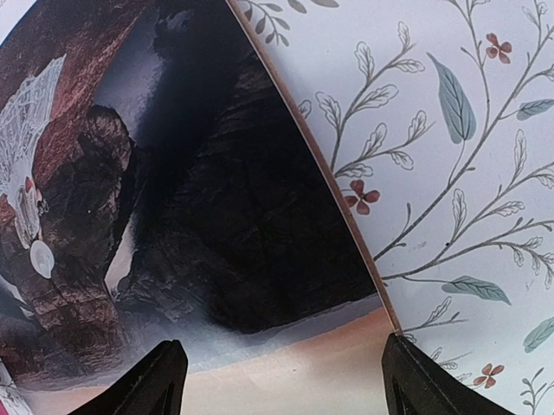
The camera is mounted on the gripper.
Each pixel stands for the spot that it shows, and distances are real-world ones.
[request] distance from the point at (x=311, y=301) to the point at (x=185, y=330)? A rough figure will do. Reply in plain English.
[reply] Straight line: 0.05 m.
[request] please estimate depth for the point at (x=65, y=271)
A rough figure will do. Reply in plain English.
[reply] Its depth is about 0.12 m.
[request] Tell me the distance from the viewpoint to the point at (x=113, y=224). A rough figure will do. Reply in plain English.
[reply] The depth is 0.11 m.
